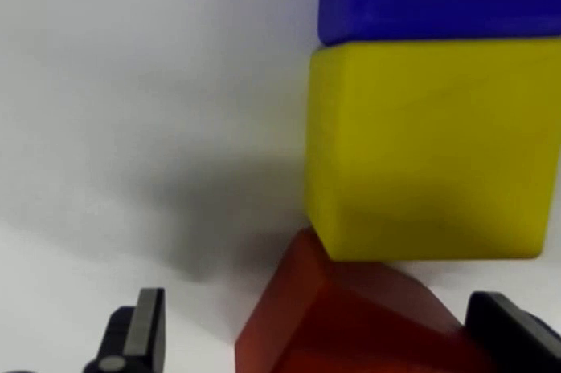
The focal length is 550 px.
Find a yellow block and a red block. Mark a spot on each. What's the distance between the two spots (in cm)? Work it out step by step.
Yellow block: pixel (436, 115), depth ≈ 12.0 cm
Red block: pixel (362, 362), depth ≈ 13.7 cm
Difference across the image ≈ 5.9 cm
Depth difference = 13.7 - 12.0 = 1.7 cm
Straight-line distance = sqrt(difference across the image^2 + depth difference^2) = sqrt(5.9^2 + 1.7^2) = 6.1 cm
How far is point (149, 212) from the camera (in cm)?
18.1
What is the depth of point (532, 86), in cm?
11.7
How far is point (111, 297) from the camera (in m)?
0.190
